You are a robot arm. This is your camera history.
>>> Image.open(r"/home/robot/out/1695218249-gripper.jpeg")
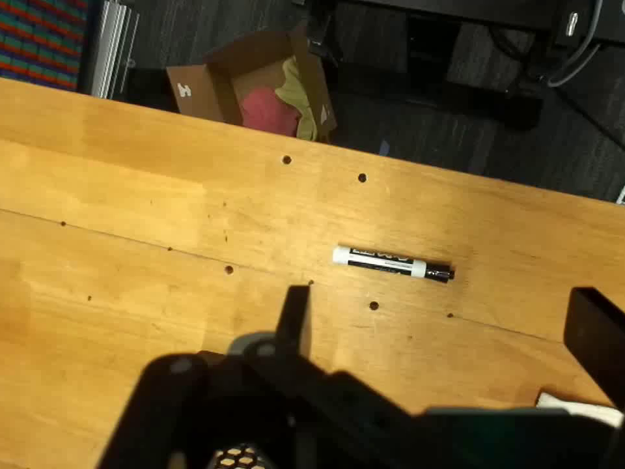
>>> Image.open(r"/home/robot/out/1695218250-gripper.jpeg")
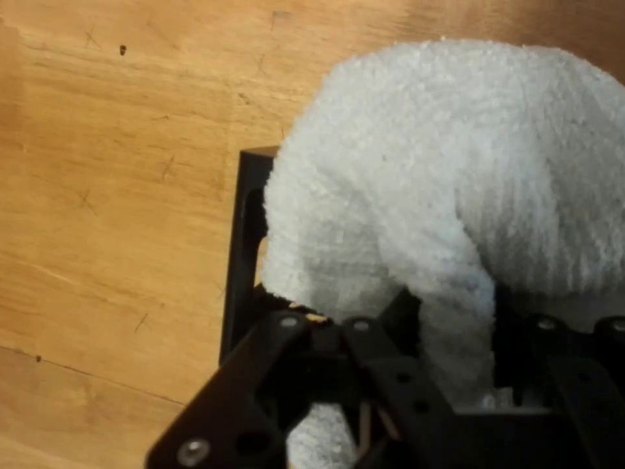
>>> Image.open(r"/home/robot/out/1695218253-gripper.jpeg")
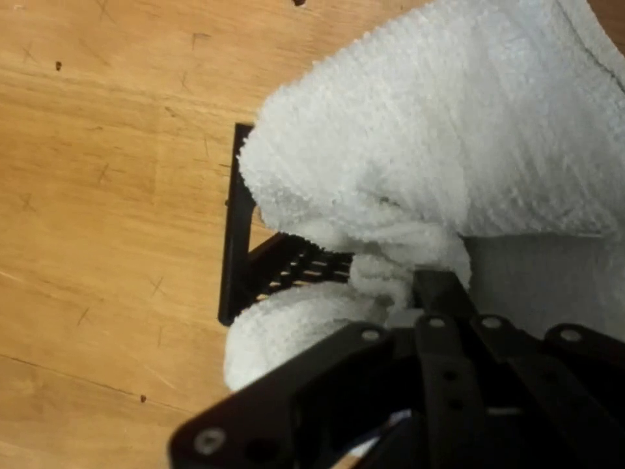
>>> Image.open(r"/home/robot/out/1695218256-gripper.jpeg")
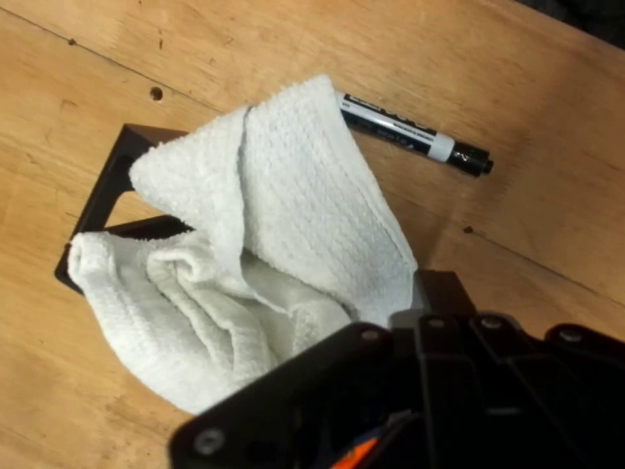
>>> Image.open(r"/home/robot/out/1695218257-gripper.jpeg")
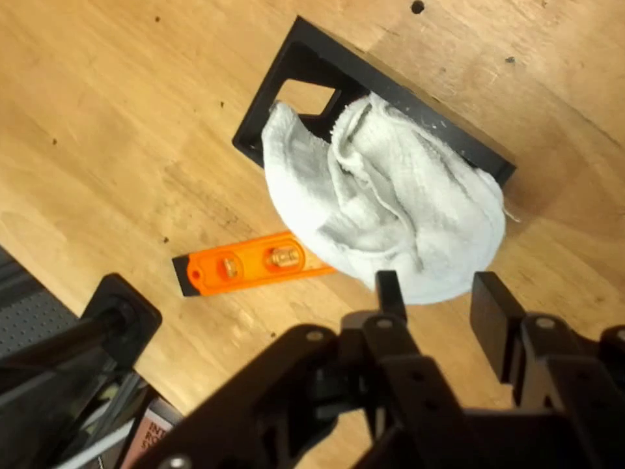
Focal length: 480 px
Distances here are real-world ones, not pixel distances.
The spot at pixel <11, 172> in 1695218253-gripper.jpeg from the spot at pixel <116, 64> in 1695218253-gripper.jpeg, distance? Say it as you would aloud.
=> eleven centimetres
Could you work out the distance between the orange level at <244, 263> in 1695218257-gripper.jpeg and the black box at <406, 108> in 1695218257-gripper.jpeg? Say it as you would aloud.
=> twenty-four centimetres
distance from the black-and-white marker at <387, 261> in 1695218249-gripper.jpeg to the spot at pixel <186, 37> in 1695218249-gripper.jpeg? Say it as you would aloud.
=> one hundred twenty-four centimetres
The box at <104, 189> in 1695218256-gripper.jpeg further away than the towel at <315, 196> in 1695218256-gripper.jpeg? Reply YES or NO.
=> YES
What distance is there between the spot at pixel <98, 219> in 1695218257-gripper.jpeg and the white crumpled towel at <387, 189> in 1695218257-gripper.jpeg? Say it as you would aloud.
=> thirty-five centimetres
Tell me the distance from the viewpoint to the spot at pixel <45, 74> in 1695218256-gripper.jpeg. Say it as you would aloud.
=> thirty-six centimetres
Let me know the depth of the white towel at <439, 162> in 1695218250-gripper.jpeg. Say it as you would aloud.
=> thirteen centimetres
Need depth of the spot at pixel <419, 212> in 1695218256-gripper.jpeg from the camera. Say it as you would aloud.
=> thirty-two centimetres
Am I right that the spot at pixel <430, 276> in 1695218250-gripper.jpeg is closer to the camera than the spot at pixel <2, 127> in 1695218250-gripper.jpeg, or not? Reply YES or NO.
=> YES
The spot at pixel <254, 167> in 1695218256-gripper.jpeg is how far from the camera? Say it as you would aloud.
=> nineteen centimetres
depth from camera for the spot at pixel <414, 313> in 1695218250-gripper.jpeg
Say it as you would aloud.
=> thirteen centimetres
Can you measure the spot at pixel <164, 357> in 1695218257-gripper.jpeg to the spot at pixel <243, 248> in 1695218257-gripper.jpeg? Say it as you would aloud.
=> seventeen centimetres
